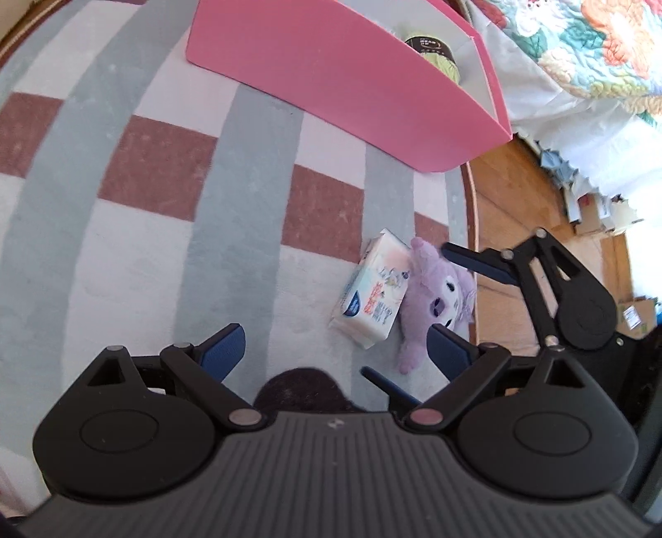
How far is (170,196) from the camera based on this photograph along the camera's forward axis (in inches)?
7.10

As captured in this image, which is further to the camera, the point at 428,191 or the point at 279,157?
the point at 428,191

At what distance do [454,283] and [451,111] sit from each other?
146mm

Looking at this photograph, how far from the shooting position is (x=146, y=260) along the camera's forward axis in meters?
0.17

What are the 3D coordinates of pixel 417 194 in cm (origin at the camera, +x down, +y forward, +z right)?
(-6.4, 31.2, 8.8)

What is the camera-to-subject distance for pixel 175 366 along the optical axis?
0.08 meters

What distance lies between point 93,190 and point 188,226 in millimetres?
73

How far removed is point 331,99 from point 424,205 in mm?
148

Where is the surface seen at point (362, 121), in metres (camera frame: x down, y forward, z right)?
(-0.120, 0.258, 0.026)

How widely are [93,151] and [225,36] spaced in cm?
12.6

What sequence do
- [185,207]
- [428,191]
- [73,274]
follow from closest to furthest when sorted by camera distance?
[73,274], [185,207], [428,191]

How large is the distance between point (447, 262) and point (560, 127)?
0.51m

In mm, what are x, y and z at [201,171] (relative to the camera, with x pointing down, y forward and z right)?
(-58, 195, -92)

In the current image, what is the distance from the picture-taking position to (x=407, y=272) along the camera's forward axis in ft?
0.81

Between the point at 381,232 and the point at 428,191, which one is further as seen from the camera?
the point at 428,191

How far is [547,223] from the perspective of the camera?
1.832ft

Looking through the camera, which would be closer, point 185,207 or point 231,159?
point 185,207

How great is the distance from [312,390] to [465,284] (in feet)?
0.54

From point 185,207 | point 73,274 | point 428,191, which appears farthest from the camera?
point 428,191

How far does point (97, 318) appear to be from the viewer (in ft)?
0.46

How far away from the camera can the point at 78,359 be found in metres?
0.13

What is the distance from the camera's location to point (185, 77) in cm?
19.9

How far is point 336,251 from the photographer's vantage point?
0.24 meters
